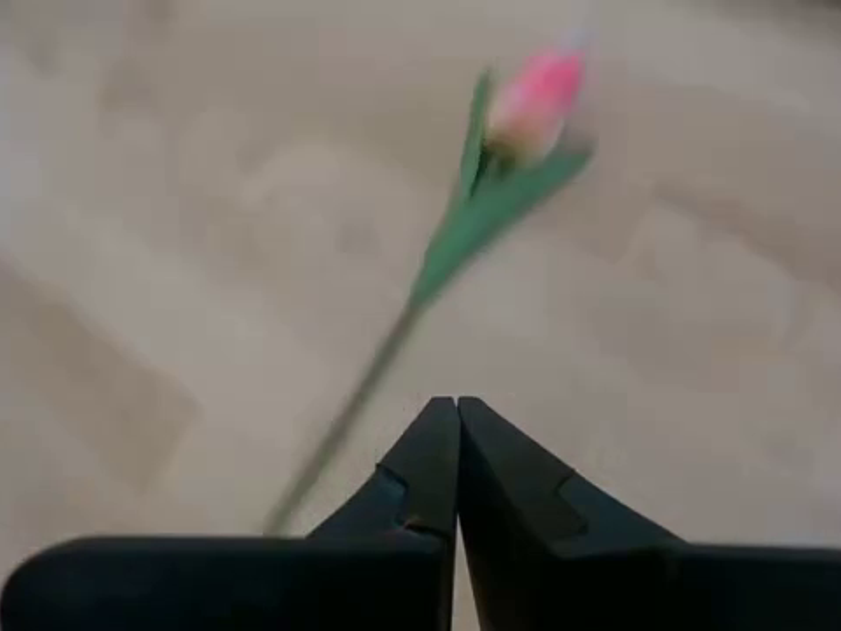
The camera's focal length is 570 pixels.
Jaw opening for the pink tulip?
A. 0.7 centimeters B. 1.4 centimeters C. 6.0 centimeters D. 2.9 centimeters
-> D
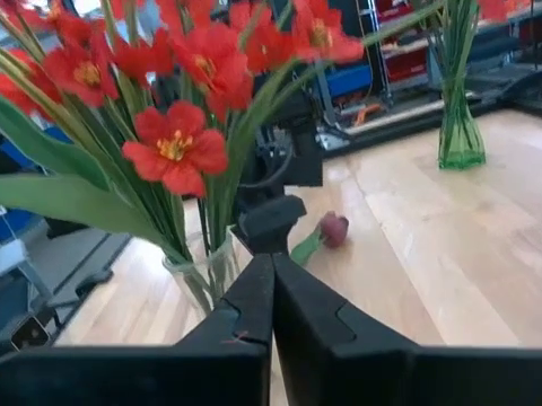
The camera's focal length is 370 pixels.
Jaw opening for the dark maroon tulip near x=333, y=224?
A. 3.6 centimeters B. 1.7 centimeters
-> A
